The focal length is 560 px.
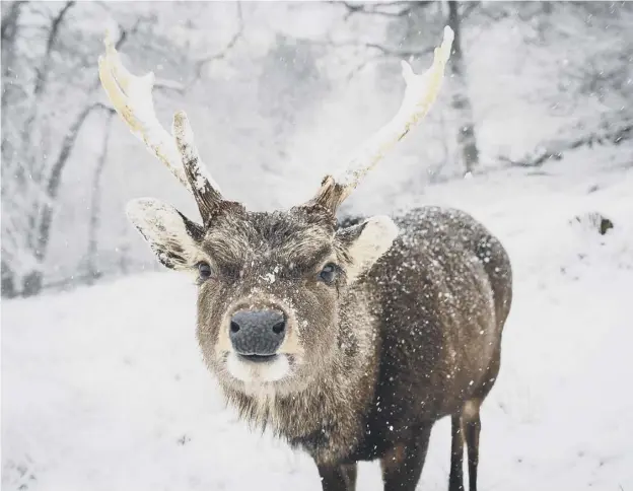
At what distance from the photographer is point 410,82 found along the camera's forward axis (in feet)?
10.9

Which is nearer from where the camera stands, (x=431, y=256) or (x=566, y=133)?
(x=431, y=256)

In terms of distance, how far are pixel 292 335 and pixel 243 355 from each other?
204 mm

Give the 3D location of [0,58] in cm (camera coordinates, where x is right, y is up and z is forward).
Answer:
(-825, 489, 1473)

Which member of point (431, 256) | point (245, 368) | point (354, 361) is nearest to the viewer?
point (245, 368)

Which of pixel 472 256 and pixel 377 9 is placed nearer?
pixel 472 256

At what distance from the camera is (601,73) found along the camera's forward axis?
46.1 ft

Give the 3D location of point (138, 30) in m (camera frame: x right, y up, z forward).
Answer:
(-5.09, 6.14, 16.12)

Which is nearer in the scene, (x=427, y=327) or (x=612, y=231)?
(x=427, y=327)

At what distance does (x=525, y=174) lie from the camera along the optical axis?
14727 millimetres

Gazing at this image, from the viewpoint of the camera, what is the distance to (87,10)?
51.3 feet

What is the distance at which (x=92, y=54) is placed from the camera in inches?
626

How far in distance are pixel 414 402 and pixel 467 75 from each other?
46.9 feet

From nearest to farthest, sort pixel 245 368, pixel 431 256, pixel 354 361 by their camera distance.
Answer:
pixel 245 368
pixel 354 361
pixel 431 256

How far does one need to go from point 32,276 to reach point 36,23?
6826 mm

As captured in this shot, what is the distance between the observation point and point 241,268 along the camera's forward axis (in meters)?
2.41

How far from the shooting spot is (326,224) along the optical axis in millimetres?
2686

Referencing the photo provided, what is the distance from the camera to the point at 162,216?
2.63 meters

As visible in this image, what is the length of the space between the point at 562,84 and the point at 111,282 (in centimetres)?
1245

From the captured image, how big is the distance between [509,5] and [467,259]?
13446 millimetres

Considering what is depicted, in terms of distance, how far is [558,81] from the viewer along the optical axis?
575 inches

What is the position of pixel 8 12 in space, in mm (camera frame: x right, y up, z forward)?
(-7972, 6028, 14602)

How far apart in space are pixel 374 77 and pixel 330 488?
15459 mm
